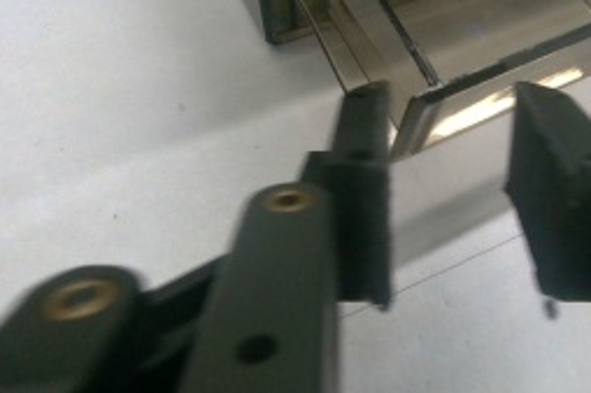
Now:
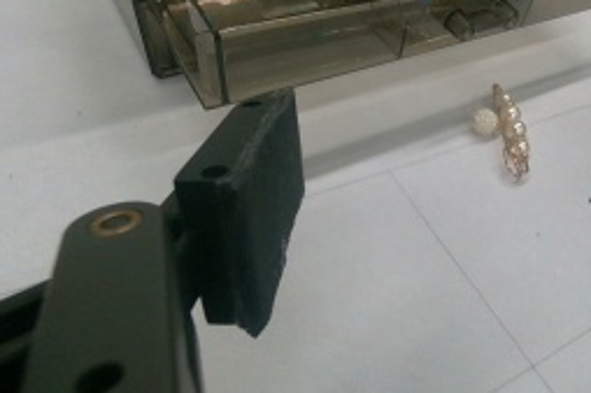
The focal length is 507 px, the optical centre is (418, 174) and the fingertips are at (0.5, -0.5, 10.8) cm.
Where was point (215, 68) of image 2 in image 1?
[418, 121]
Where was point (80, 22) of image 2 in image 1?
out of view
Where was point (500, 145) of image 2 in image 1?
out of view
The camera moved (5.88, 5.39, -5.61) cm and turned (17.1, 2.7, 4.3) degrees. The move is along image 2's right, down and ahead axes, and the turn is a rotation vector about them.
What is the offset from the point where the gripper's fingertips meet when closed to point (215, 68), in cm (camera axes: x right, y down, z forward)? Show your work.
Match in image 1: (418, 121)
Lens distortion: small
Corrected for the turn = (418, 121) rotated by (-17.1, -2.7, -4.3) degrees = (396, 275)
Parallax in y = 275 - 68 = 207 px
Pixels from centre = 275 - 174 = 101 px
Depth = (focal length * move down - pixels from centre * move ahead) / parallax = (507 * 5.39 - 101 * (-5.61)) / 207 = (2732.73 - (-566.61)) / 207 = 3299.34 / 207 = 15.9 cm
Right of the camera = (x - centre x) * depth / focal length = (215 - 418) * 15.9 / 507 = -6.4 cm
Down from the camera = (y - centre y) * depth / focal length = (68 - 174) * 15.9 / 507 = -3.3 cm
Offset = (right, down, depth) - fingertips = (-6.4, -3.3, 15.9) - (0.5, -0.5, 10.8) = (-6.9, -2.8, 5.1) cm
Between the fingers? no
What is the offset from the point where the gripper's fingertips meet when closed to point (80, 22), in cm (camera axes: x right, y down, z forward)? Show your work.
Match in image 1: out of view, so can't triangulate
Depth ≈ 24.1 cm
Right of the camera ≈ -16.3 cm
Down from the camera ≈ -7.4 cm
Offset = (right, down, depth) - fingertips = (-16.3, -7.4, 24.1) - (0.5, -0.5, 10.8) = (-16.8, -6.9, 13.3) cm
Between the fingers? no
